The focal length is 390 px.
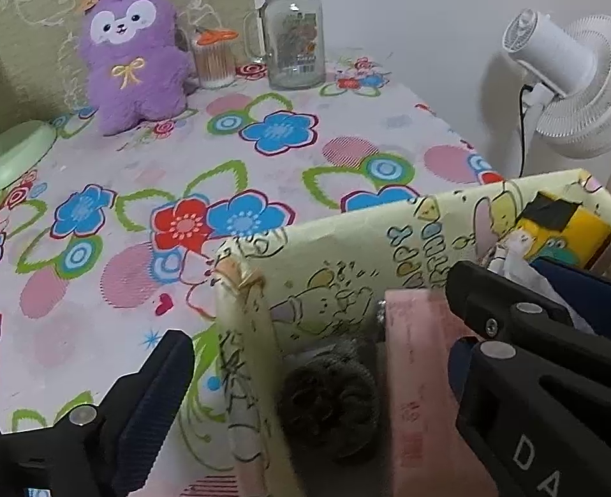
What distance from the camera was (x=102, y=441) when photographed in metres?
0.068

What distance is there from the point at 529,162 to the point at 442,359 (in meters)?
1.003

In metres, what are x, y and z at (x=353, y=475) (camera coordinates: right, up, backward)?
(0.022, -0.111, -0.168)

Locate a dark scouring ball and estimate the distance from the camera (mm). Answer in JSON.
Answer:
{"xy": [330, 398], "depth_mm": 143}

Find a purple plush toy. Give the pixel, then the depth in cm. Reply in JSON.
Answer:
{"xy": [132, 54], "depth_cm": 40.2}

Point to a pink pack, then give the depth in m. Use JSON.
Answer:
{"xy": [433, 412], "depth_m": 0.127}

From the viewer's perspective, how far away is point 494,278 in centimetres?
10.9

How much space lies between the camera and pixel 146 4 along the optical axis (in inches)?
15.93

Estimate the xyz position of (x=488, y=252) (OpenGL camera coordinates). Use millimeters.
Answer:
(92, -2, -183)

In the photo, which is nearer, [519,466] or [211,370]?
[519,466]

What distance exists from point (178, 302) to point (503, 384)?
235mm

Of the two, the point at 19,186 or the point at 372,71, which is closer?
the point at 19,186

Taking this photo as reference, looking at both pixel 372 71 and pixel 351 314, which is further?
pixel 372 71

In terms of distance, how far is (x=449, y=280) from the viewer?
0.134 metres

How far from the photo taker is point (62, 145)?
450 mm

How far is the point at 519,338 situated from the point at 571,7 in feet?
2.995

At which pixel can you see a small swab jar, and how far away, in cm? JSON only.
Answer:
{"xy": [215, 57], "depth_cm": 47.4}

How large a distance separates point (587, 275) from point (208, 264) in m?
0.238

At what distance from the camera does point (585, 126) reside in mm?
499

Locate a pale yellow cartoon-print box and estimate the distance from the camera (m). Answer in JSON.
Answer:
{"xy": [347, 246], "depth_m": 0.161}

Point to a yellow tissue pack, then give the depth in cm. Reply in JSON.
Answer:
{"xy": [562, 229], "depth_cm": 14.5}

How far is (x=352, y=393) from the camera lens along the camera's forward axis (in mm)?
145

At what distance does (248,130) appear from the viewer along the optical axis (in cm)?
41.2
